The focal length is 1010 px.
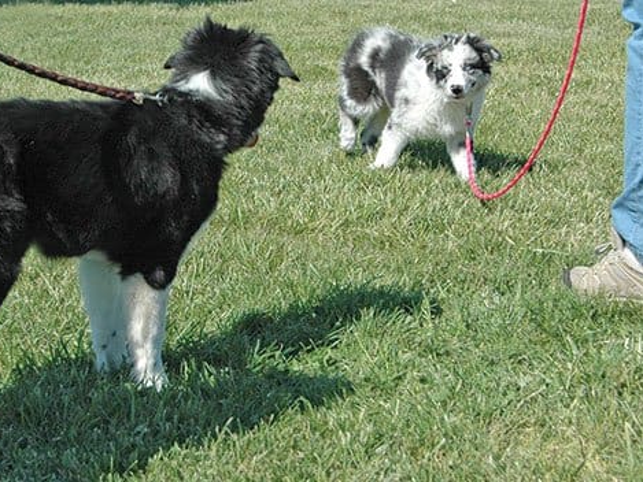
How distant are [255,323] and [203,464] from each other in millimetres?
1219

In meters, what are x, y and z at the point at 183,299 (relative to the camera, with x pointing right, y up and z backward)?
(-0.60, -0.25, -4.37)

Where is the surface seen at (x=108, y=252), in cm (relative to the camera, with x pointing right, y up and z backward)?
(-73, -4, -344)

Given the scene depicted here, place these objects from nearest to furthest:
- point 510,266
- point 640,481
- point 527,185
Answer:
point 640,481 → point 510,266 → point 527,185

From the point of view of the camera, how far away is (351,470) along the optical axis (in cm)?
298

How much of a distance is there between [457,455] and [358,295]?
144cm

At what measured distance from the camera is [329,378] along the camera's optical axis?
3649 millimetres

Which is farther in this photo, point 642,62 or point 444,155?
point 444,155

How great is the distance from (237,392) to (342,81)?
513 cm

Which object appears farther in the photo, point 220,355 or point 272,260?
point 272,260

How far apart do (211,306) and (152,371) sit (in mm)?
765

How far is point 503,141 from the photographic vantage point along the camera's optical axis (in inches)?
318

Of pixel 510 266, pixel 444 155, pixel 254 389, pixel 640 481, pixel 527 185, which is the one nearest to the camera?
pixel 640 481

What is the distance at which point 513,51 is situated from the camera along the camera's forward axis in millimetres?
13470

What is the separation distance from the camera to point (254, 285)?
454 centimetres

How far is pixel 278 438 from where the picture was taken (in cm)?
316

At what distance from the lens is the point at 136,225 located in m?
3.43

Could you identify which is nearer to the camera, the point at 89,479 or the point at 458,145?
the point at 89,479

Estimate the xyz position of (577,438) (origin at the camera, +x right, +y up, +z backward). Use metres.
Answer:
(0.78, -0.60, -3.08)

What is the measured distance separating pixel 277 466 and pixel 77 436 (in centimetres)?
68

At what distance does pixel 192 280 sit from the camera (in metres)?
4.62

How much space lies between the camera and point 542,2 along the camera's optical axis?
835 inches

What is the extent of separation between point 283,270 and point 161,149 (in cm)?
141
